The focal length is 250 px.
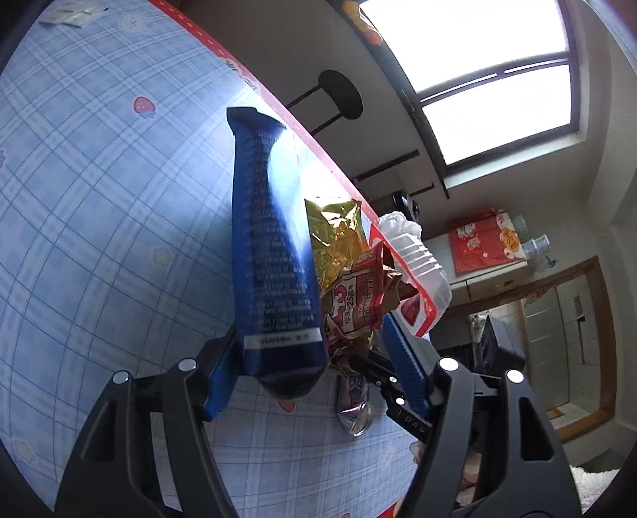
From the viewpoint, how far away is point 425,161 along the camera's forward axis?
133.5cm

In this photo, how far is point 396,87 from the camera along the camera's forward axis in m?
0.919

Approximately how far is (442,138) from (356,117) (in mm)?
838

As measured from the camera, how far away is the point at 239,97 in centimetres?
27.0

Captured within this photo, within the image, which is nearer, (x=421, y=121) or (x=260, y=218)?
(x=260, y=218)

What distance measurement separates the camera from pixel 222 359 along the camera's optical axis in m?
0.082

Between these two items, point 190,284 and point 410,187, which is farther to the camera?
point 410,187

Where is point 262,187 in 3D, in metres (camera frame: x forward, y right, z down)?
(0.122, -0.029, -0.036)

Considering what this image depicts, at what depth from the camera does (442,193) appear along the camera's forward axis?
1.586 m

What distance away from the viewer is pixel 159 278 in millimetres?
143

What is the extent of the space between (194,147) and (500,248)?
1900 mm

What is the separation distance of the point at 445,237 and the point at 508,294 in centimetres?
84.3

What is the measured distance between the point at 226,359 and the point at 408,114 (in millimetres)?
1335

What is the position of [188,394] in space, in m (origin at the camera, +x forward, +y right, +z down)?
(0.060, -0.041, 0.044)

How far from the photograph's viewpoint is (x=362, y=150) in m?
1.301

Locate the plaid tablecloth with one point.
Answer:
(100, 207)

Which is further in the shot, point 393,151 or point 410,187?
point 410,187

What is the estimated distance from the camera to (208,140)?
211 mm
